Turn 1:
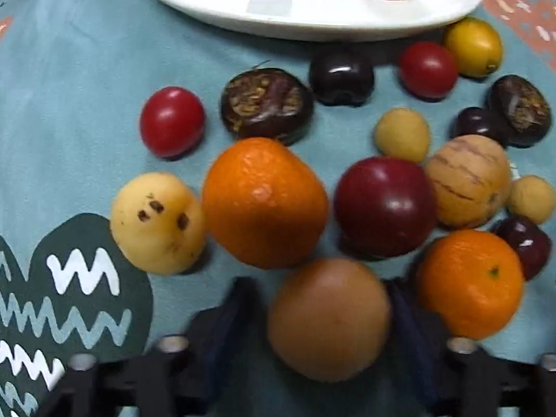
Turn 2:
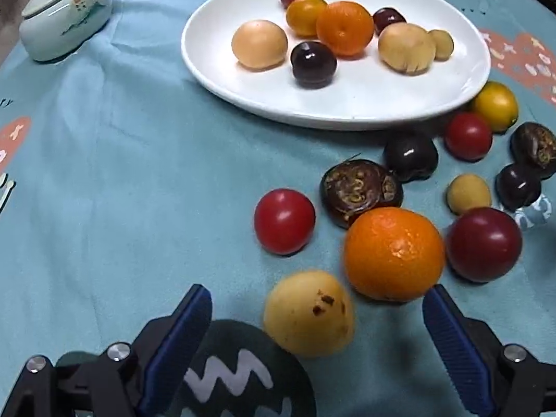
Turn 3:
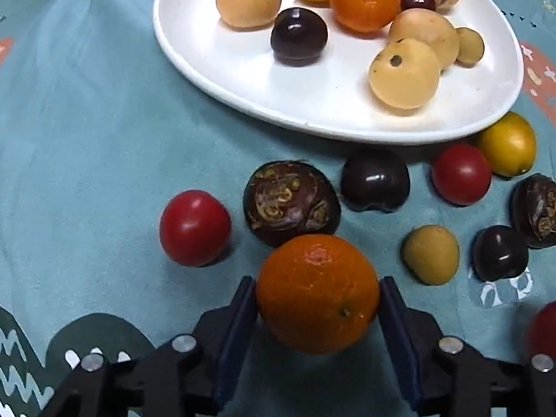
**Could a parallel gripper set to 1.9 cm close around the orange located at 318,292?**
no

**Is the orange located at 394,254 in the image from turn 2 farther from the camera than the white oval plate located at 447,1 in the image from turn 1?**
no

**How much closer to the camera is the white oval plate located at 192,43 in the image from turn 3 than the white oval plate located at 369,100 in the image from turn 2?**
5.3 cm

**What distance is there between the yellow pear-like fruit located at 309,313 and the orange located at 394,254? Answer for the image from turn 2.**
roughly 4.0 cm

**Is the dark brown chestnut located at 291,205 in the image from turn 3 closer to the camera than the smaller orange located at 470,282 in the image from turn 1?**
no

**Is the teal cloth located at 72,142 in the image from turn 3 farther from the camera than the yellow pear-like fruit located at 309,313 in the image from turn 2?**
yes

